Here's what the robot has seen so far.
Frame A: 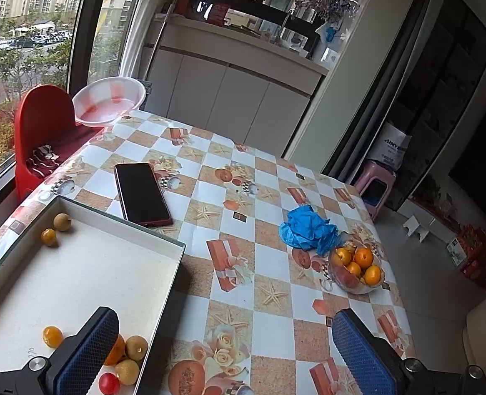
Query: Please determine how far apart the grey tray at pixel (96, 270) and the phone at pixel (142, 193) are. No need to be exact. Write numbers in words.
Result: seventeen centimetres
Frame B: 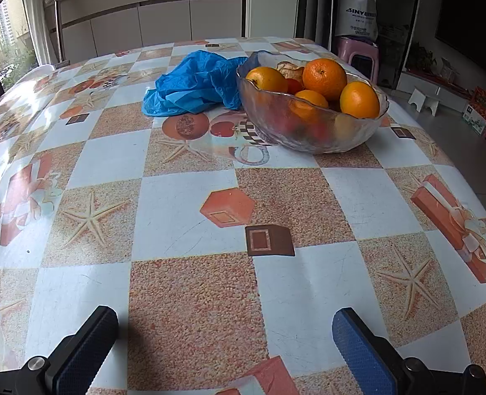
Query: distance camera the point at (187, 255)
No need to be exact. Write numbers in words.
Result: thirteen centimetres
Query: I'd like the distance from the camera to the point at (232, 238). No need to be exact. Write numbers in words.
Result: fourteen centimetres
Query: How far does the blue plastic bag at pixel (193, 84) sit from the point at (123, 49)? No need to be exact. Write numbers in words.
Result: one hundred forty-three centimetres
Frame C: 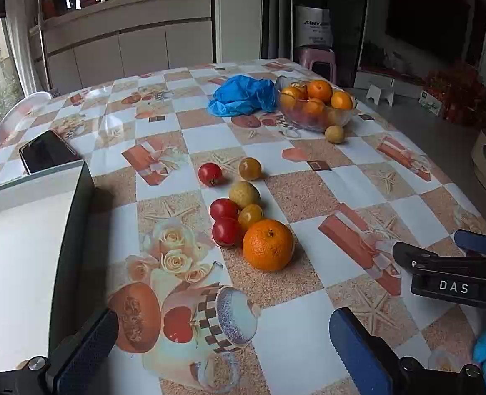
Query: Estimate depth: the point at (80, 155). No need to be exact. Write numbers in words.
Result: thirty-one centimetres
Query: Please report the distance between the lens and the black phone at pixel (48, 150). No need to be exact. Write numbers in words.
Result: thirty centimetres
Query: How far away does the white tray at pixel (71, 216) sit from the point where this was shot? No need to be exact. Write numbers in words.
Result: eighteen centimetres
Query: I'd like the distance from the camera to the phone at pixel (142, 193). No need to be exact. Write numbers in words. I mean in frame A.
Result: forty-two centimetres
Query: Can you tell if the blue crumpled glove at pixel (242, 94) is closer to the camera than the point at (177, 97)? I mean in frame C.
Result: yep
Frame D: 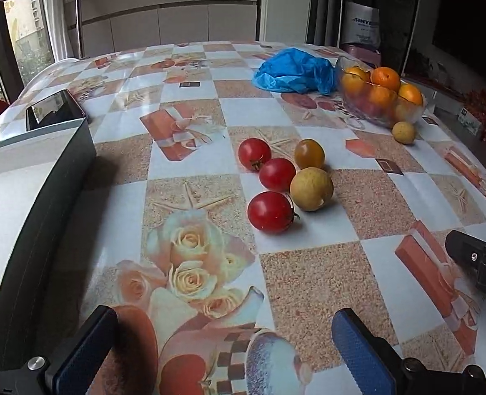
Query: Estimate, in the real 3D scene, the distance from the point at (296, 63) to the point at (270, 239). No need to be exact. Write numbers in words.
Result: twenty-six centimetres
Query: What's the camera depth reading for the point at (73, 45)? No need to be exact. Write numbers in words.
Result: one hundred eleven centimetres
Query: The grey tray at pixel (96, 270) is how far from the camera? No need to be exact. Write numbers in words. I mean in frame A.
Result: twenty-eight centimetres
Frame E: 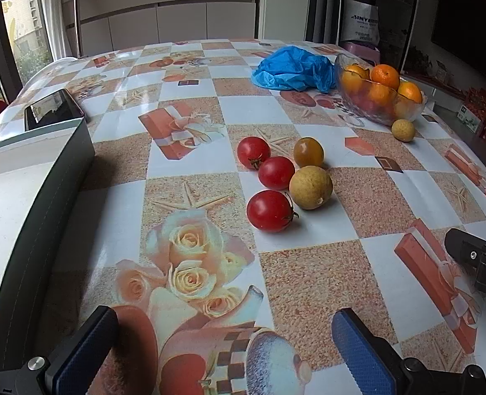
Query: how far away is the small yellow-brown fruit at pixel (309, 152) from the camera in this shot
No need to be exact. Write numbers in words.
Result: eighteen centimetres
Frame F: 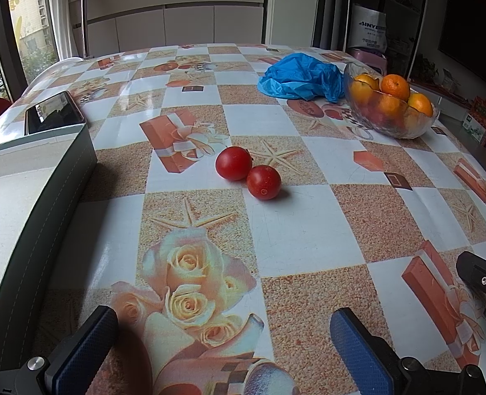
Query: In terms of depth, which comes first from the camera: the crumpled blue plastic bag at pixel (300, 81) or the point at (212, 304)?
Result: the point at (212, 304)
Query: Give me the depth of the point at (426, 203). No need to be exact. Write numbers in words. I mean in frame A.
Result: two hundred twenty-seven centimetres
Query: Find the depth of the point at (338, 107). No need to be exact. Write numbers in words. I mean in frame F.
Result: twenty-nine centimetres
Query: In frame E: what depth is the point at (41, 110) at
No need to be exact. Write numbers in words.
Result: twenty-six centimetres
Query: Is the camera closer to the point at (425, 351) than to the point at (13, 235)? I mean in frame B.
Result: yep
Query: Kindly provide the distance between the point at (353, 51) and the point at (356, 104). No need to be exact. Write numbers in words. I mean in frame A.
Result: thirty-five centimetres
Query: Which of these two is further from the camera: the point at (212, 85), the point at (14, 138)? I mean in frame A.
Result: the point at (212, 85)
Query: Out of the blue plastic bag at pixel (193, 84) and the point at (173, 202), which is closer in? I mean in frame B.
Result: the point at (173, 202)
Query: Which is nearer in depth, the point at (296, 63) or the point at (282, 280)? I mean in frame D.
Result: the point at (282, 280)
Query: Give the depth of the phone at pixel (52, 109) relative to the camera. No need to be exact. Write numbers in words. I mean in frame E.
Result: twenty-five centimetres
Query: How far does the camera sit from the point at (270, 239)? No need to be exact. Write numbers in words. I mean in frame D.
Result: fourteen centimetres
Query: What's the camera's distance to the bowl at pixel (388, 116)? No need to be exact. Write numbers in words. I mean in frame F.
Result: twenty-three centimetres
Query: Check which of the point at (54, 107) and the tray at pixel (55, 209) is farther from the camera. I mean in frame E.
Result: the point at (54, 107)
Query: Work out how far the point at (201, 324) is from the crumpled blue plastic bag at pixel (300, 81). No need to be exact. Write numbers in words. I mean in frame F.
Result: twenty-eight centimetres
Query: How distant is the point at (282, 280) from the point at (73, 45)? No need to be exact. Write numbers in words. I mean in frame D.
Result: one hundred seventy-three centimetres
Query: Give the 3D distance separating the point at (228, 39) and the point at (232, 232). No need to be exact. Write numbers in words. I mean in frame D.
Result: one hundred fifty-nine centimetres
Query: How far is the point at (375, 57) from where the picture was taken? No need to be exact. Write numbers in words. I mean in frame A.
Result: one hundred twenty-six centimetres
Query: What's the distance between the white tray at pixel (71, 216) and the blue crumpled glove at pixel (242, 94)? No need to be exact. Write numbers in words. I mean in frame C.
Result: thirty centimetres
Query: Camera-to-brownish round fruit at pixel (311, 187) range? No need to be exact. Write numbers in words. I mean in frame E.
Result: fourteen centimetres
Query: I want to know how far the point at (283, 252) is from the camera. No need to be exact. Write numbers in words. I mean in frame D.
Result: fourteen centimetres
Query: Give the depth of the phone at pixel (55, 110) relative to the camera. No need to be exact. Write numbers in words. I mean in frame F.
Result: twenty-five centimetres
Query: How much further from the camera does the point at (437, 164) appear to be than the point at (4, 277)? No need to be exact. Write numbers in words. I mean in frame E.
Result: sixteen centimetres
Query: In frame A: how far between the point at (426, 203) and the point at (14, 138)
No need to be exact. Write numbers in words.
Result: three hundred twenty-four centimetres
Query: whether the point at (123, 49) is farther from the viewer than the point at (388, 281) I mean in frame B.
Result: yep
